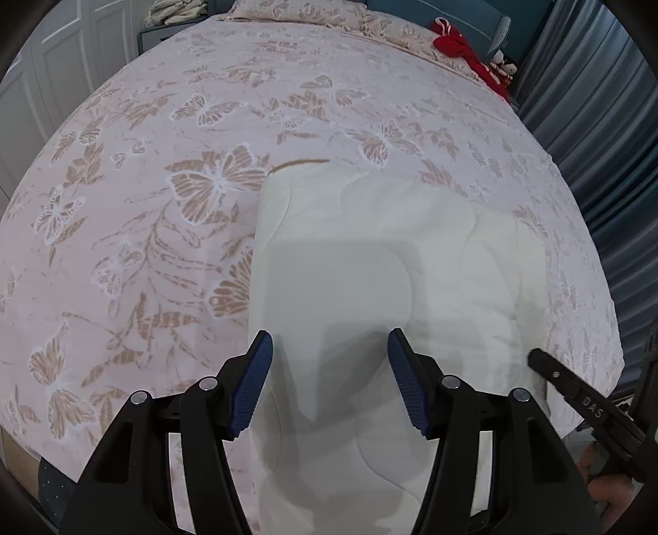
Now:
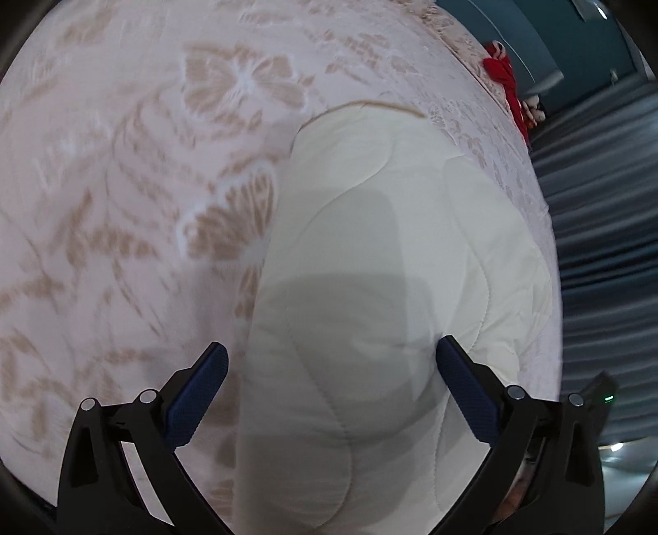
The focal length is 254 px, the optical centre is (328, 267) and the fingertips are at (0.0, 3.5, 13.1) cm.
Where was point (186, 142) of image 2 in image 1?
[193, 243]
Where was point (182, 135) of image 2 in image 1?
[189, 239]
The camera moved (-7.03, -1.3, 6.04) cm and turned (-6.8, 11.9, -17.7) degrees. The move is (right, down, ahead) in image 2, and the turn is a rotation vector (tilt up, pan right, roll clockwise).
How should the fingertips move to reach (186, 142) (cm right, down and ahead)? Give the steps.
Match in image 1: (193, 243)
Lens distortion: too large to triangulate
Depth by eye: about 14.0 cm
Right of the camera: about -9.9 cm
Down from the camera: about -8.7 cm
From the fingertips = (right, down, depth) - fingertips = (-9.9, -8.7, 14.0) - (0.0, 3.5, 13.1) = (-9.9, -12.2, 0.9) cm
Between the fingers? no
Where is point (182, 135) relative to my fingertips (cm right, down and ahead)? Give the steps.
Match in image 1: (189, 239)
Lens distortion: too large to triangulate
Depth by eye: about 13.9 cm
Right of the camera: about -10.3 cm
Down from the camera: about -9.3 cm
From the fingertips = (right, down, depth) - fingertips = (-10.3, -9.3, 13.9) - (0.0, 3.5, 13.1) = (-10.3, -12.8, 0.8) cm
Between the fingers? no
